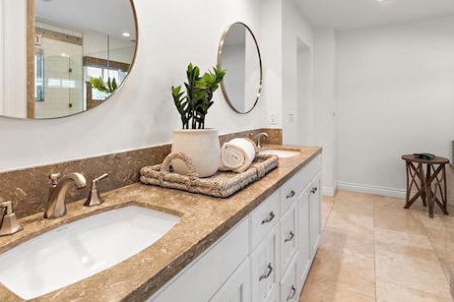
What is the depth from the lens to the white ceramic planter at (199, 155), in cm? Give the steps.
Opposite edges: (170, 152), (220, 152)
Physical span across the line of sight ≈ 21.5 cm
Span in the image = 220 - 170 = 50 px
Focal length ≈ 260 px
Depth = focal length · physical span / span in the image = 260 · 21.5 / 50 = 111.8 cm
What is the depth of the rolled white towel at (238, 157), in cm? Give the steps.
Opposite edges: (220, 154), (256, 154)
Physical span across the line of sight ≈ 17.6 cm
Span in the image = 256 - 220 = 36 px
Depth = focal length · physical span / span in the image = 260 · 17.6 / 36 = 127.1 cm
